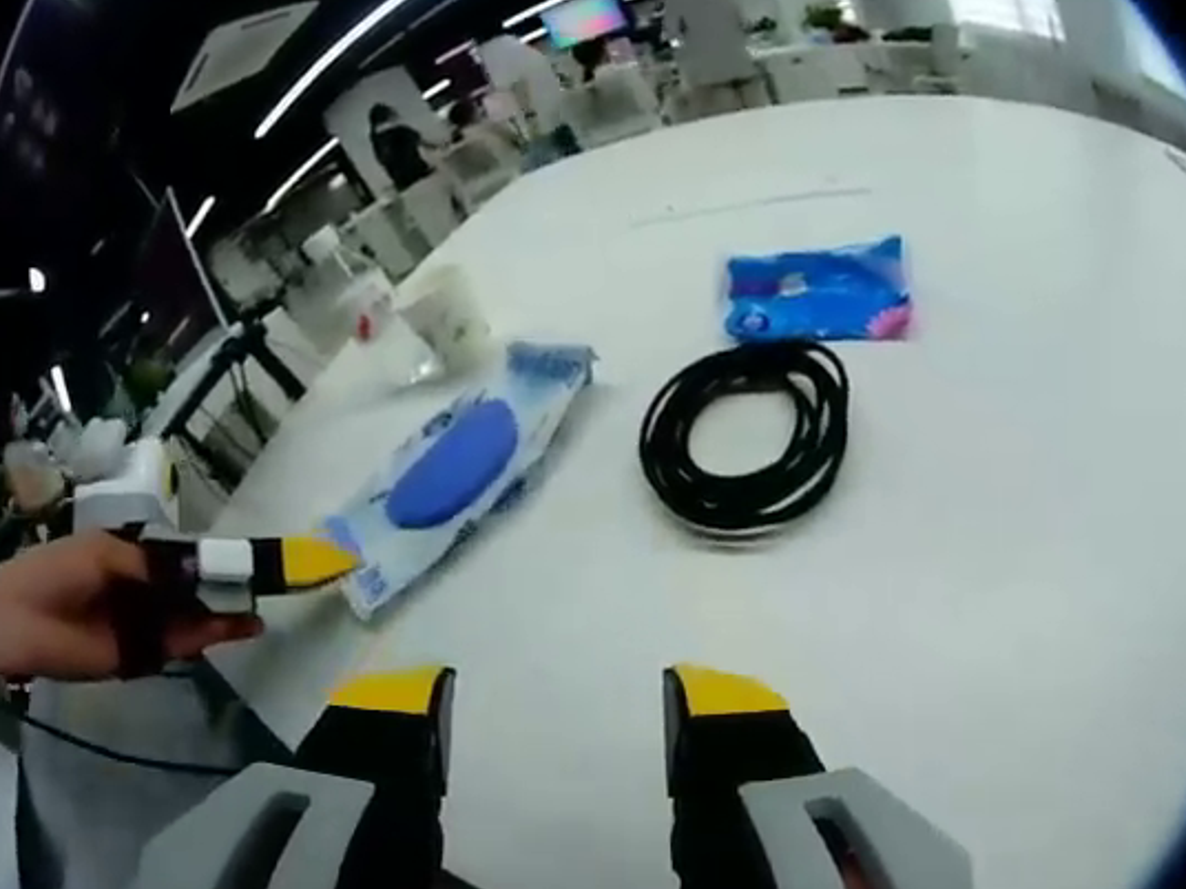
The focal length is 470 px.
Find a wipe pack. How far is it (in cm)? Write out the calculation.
Pixel: (467, 465)
Endpoints: (361, 562), (592, 350)
Span in pixels = √((592 − 361)² + (562 − 350)²) = 314 px
Actual span ≈ 20.3 cm
Distance = focal length × actual span ÷ span in pixels = 470 × 20.3 ÷ 314 = 30.4 cm
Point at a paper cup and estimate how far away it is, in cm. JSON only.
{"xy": [443, 315], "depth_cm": 37.6}
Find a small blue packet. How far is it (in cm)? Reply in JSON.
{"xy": [846, 293], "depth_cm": 24.8}
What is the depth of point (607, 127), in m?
2.15
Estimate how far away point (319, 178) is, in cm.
409.1
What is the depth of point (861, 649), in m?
0.13
